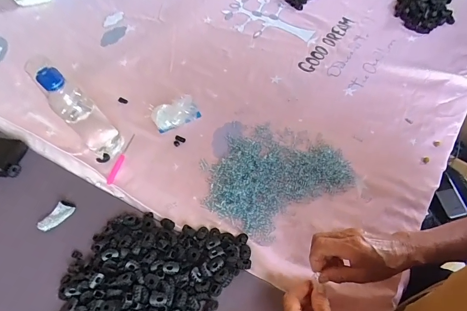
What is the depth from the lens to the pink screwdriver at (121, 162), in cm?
59.4
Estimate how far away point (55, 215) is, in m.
0.524
